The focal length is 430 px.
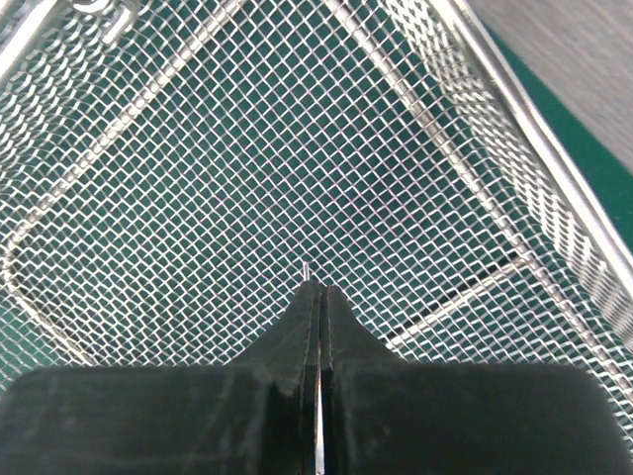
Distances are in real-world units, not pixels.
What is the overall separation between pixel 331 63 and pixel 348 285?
96 mm

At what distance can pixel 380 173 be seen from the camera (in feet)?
0.590

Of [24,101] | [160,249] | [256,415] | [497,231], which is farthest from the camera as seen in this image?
[160,249]

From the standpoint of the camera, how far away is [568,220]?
0.452ft

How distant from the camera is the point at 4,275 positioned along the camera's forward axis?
0.722ft

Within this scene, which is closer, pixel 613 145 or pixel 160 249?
pixel 613 145

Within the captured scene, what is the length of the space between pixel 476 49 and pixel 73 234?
19.2 centimetres

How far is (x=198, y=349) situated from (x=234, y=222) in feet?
0.243

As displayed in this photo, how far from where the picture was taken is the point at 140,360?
229 millimetres

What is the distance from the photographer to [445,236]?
0.186 m

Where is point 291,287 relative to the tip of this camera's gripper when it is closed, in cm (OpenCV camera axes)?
(-1.3, 0.4, 5.5)

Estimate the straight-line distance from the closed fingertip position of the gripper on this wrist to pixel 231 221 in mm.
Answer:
67

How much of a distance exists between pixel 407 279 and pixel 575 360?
9.1cm

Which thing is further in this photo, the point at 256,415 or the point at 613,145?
the point at 613,145

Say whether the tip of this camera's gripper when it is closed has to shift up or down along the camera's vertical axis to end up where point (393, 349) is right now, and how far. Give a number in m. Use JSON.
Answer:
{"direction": "down", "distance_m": 0.035}

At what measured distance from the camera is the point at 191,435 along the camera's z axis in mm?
31

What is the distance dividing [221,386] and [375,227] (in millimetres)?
158

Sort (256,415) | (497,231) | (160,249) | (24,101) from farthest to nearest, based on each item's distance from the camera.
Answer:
(160,249) → (497,231) → (24,101) → (256,415)

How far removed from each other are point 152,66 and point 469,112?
4.98 inches

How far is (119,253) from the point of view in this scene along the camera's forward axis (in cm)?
20.9

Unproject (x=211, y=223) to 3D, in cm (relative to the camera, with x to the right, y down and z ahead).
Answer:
(-4.8, -0.6, 19.7)

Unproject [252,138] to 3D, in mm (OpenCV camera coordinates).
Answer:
(-27, -42, 181)

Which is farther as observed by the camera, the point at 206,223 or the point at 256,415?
the point at 206,223

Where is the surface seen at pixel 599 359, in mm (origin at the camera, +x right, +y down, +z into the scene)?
(135, 58, 198)

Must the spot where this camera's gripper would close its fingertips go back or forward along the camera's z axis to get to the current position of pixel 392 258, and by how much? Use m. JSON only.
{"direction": "forward", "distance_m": 0.044}

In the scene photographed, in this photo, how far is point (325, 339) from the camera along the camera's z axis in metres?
0.093

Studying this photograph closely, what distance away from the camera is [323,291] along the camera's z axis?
0.134 metres
